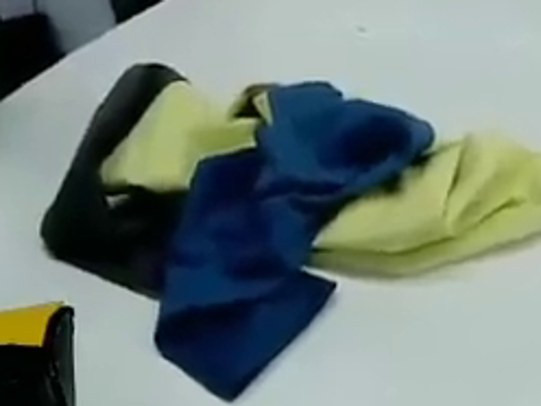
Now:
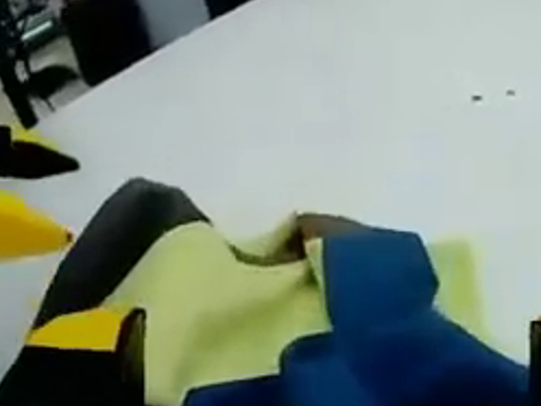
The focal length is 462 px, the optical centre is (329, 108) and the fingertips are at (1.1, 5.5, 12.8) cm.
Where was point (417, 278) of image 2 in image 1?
[331, 96]
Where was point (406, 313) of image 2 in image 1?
[327, 103]
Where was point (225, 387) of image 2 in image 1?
[218, 159]
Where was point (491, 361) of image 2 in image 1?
[388, 112]
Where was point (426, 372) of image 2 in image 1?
[343, 123]
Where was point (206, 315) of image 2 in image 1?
[197, 129]
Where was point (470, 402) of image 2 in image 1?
[374, 136]
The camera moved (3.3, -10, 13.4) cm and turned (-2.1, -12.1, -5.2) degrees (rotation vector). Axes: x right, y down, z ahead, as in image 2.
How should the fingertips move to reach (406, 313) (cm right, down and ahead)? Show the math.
Same point in image 1: (327, 103)
Lens distortion: too large to triangulate
Estimated depth ≈ 18.5 cm
Right of the camera ≈ 3.4 cm
Down from the camera ≈ 8.9 cm
From the fingertips = (right, down, depth) - fingertips = (3.4, 8.9, 18.5) - (1.1, 5.5, 12.8) = (2.3, 3.4, 5.7) cm
Is that point where the fingertips would close? no
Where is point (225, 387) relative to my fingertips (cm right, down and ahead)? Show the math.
Same point in image 1: (218, 159)
Lens distortion: too large to triangulate
Estimated depth ≈ 16.5 cm
Right of the camera ≈ -4.4 cm
Down from the camera ≈ 11.7 cm
From the fingertips = (right, down, depth) - fingertips = (-4.4, 11.7, 16.5) - (1.1, 5.5, 12.8) = (-5.5, 6.2, 3.7) cm
Is that point where the fingertips would close? no
